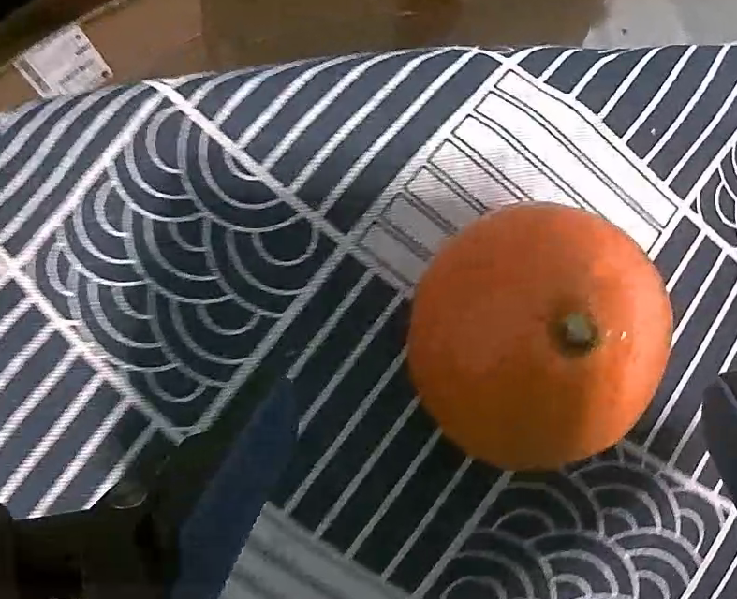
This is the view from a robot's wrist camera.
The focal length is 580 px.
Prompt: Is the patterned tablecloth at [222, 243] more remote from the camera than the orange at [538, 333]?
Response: Yes

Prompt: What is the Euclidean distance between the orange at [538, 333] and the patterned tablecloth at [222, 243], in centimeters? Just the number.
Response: 9.3

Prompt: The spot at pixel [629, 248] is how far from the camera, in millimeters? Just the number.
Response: 117

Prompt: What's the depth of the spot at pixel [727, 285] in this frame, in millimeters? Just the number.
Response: 160

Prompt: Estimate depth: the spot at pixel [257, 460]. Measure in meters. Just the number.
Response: 0.100

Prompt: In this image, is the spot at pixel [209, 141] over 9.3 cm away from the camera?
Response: Yes

